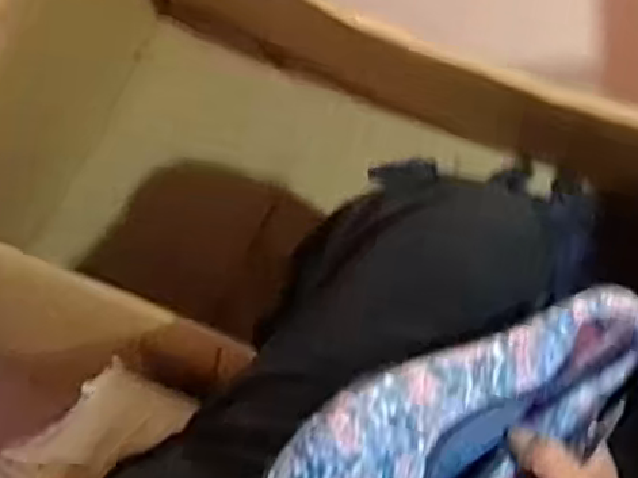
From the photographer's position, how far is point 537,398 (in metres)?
0.570

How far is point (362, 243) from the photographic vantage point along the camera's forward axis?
652mm

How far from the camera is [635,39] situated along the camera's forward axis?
112.3 centimetres

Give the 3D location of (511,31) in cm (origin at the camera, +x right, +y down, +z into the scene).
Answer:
(23.9, -25.7, 115.9)

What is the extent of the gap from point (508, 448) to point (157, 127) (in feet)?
2.276

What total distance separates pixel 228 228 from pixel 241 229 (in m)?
0.015

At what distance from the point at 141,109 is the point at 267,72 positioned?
159 millimetres

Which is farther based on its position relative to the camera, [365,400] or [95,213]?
[95,213]

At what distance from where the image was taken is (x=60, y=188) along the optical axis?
1.040 m

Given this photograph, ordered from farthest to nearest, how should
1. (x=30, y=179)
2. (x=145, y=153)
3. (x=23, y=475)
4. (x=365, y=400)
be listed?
(x=145, y=153)
(x=30, y=179)
(x=23, y=475)
(x=365, y=400)

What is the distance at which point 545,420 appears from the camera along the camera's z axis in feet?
1.917

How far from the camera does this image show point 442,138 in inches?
41.26

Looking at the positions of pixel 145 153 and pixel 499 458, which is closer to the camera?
pixel 499 458

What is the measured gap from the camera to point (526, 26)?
1.153m

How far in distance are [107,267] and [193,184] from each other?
0.425 ft

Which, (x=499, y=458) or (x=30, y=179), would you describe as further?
(x=30, y=179)

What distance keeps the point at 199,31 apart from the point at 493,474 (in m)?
0.700

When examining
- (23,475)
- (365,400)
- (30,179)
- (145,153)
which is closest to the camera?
(365,400)

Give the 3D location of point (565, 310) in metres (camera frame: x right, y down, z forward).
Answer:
(0.153, 0.045, 0.574)

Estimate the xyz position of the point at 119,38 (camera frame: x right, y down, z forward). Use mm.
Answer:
(-219, -221, 1048)

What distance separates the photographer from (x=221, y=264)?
3.443 feet

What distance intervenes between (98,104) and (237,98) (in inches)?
6.81

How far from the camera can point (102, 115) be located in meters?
1.037
